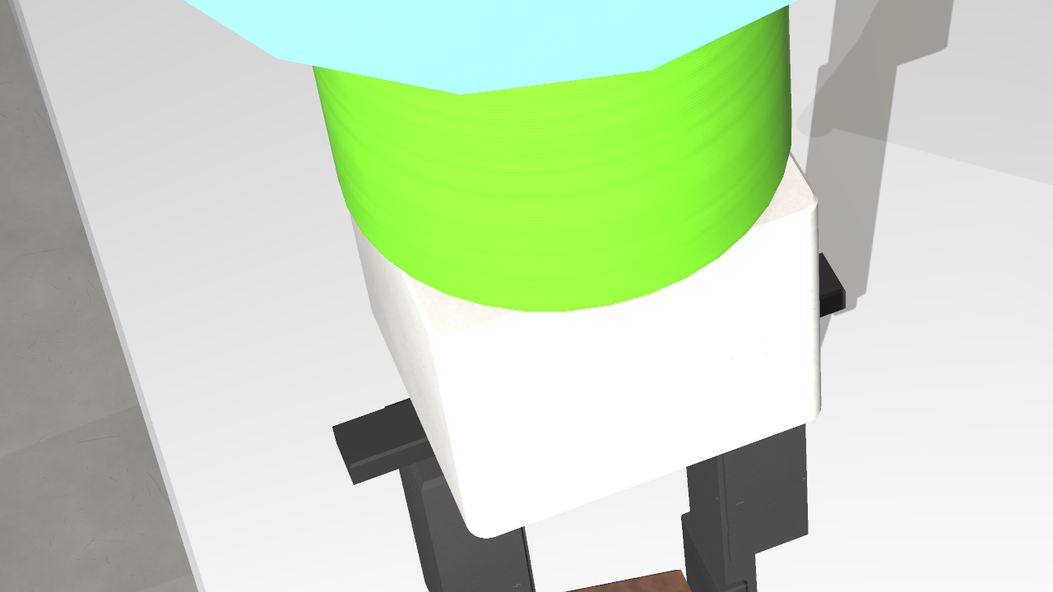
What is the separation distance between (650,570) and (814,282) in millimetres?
310

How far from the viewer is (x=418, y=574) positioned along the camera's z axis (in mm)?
739

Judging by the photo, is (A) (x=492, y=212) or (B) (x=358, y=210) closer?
(A) (x=492, y=212)

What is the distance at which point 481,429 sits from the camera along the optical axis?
0.43m

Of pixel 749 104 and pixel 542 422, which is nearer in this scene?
pixel 749 104

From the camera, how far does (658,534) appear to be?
74.0 centimetres

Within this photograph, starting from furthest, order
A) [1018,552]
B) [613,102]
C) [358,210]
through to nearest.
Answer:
[1018,552] → [358,210] → [613,102]

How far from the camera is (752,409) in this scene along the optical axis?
45.1cm

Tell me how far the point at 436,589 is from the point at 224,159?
363mm

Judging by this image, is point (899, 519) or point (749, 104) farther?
point (899, 519)

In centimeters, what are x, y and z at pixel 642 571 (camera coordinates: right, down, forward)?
(3.2, 7.6, 73.3)

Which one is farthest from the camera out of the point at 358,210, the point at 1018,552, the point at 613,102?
the point at 1018,552

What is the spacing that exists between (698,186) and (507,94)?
0.130 feet

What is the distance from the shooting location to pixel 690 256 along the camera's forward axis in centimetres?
40.5

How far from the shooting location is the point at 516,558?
494 mm

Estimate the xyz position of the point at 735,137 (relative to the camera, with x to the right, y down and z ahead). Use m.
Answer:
(0.031, -0.023, 0.394)

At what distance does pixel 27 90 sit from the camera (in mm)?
1893

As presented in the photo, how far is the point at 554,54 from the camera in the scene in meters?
0.33

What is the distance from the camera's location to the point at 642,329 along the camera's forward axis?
42.4cm

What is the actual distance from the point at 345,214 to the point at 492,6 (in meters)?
0.51

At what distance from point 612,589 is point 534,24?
24.7 centimetres

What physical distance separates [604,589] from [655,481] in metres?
0.20

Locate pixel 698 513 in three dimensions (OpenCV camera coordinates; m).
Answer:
(0.034, 0.043, 0.531)
